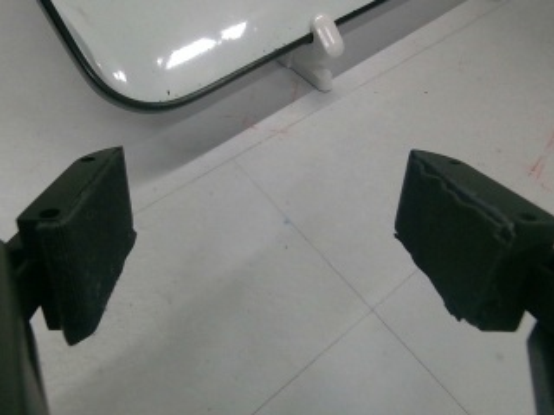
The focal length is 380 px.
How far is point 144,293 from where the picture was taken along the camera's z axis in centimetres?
14.2

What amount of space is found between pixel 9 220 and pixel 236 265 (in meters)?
0.100

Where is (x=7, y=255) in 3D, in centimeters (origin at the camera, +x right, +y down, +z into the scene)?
(-5.1, 0.9, 6.7)

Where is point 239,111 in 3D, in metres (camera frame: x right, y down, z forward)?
(-0.020, -0.051, 0.200)

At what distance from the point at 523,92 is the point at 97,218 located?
0.245 m

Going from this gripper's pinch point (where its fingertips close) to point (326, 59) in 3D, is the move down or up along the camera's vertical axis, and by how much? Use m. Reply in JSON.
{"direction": "up", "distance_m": 0.071}

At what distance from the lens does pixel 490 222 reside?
0.080 meters

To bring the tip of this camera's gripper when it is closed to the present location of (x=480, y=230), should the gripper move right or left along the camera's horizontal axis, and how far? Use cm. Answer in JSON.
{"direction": "right", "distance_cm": 4.8}

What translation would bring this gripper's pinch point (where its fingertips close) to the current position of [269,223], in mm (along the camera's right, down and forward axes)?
(2, 12, 57)

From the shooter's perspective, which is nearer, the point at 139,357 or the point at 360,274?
the point at 139,357

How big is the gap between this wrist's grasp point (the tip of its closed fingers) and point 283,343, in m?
0.064

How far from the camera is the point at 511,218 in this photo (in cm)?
7.7

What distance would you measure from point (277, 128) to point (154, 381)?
5.11 inches

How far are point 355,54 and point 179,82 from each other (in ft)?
0.409

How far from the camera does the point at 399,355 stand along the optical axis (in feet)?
0.468

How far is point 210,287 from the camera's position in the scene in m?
0.147

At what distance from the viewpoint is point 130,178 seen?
0.556 ft

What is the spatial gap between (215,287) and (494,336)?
0.356ft

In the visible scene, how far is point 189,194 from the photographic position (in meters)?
0.168

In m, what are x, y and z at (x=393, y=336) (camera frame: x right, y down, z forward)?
(0.044, 0.049, 0.146)

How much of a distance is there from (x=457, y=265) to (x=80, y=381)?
0.124 m

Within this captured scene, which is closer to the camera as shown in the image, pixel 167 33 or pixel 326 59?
pixel 167 33

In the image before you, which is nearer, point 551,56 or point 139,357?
point 139,357

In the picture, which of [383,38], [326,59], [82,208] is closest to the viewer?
[82,208]

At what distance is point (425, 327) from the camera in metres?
0.149

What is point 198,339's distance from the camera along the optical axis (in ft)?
0.446

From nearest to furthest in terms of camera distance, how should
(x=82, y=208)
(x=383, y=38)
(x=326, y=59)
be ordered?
(x=82, y=208) → (x=326, y=59) → (x=383, y=38)
